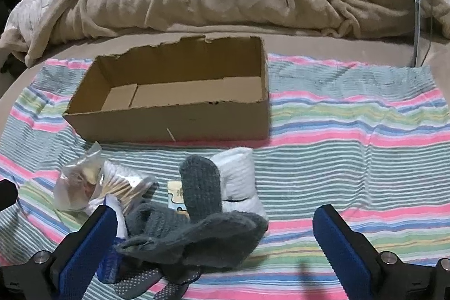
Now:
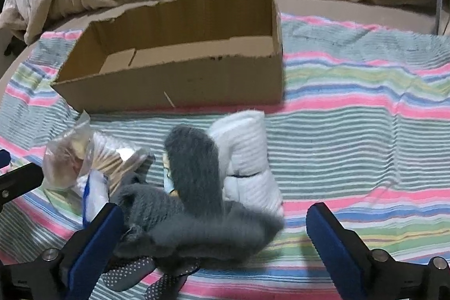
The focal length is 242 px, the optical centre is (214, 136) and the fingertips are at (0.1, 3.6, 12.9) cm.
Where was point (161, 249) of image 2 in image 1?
[169, 255]
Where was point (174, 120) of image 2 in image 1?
[175, 152]
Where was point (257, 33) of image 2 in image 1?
[247, 74]
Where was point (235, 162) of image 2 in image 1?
[228, 190]
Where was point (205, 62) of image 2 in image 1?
[204, 105]
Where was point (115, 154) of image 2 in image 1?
[124, 181]
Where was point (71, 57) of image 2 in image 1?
[79, 89]
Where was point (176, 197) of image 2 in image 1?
[183, 213]
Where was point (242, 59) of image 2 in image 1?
[235, 104]
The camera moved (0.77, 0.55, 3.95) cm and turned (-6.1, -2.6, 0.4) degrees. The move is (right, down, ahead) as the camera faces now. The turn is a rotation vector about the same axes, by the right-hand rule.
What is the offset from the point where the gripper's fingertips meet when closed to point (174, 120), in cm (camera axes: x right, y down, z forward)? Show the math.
Match in image 1: (175, 152)
Lens distortion: small
With the camera's turn undone = (175, 152) rotated by (6.1, 2.6, -0.4) degrees = (186, 126)
Disparity in x = 186 - 174 = 12 px
Pixels from centre = 186 - 214 = -28 px
Depth = (focal length * move right - pixels from centre * move ahead) / disparity = (242 * 0.77 - (-28) * 3.95) / 12 = (186.34 - (-110.6)) / 12 = 296.94 / 12 = 24.7 cm
Right of the camera = (x - centre x) * depth / focal length = (174 - 214) * 24.7 / 242 = -4.1 cm
Down from the camera = (y - centre y) * depth / focal length = (120 - 136) * 24.7 / 242 = -1.6 cm
Offset = (right, down, depth) - fingertips = (-4.1, -1.6, 24.7) - (0.1, 3.6, 12.9) = (-4.2, -5.2, 11.8) cm
Between the fingers? no
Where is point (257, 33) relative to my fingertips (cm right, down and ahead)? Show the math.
Match in image 1: (247, 74)
Lens distortion: too large to triangulate
Estimated depth: about 28.0 cm
Right of the camera: about 5.3 cm
Down from the camera: about -12.9 cm
Offset = (right, down, depth) - fingertips = (5.3, -12.9, 28.0) - (0.1, 3.6, 12.9) = (5.2, -16.5, 15.1) cm
Between the fingers? no
